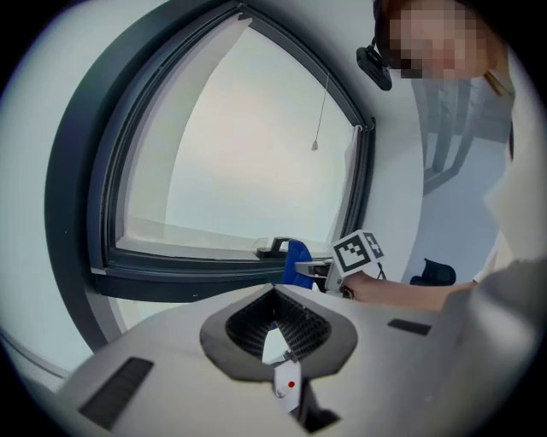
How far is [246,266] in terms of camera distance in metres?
0.298

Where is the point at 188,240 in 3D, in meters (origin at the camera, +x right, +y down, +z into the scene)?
(-0.196, 0.049, 0.267)

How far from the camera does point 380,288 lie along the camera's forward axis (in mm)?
168

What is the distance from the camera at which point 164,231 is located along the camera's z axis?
0.763 ft

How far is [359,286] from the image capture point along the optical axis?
0.190 meters

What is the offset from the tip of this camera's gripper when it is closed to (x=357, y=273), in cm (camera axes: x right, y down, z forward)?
(14.5, 4.5, 8.8)

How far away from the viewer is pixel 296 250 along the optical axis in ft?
1.079

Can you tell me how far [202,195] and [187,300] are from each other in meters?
0.238

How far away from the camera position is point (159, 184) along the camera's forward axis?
0.210m

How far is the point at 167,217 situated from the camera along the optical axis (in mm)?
233

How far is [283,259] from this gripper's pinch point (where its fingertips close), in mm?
287

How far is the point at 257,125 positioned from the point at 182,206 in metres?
0.276

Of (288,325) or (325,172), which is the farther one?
(325,172)

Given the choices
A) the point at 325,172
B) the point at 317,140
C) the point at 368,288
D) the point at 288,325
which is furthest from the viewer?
the point at 325,172

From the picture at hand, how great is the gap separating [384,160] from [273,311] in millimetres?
796

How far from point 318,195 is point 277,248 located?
0.268 meters

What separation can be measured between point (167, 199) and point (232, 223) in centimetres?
15.9

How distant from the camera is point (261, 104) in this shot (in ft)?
0.934

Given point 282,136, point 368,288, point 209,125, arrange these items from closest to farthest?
1. point 368,288
2. point 209,125
3. point 282,136

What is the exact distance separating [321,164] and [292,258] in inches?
14.53

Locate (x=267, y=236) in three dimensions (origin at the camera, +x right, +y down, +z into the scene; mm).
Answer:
(-15, 54, 393)

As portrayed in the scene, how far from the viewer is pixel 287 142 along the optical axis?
1.172ft

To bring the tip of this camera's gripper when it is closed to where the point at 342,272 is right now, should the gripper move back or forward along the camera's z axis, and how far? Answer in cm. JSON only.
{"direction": "forward", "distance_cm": 9.0}

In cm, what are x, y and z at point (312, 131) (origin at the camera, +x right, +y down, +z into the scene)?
(14.3, -31.7, 40.3)

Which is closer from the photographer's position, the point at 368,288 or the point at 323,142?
the point at 368,288

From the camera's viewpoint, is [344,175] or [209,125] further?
[344,175]

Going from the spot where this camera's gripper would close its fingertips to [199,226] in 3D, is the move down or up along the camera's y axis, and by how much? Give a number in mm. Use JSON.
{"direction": "up", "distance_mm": 36}
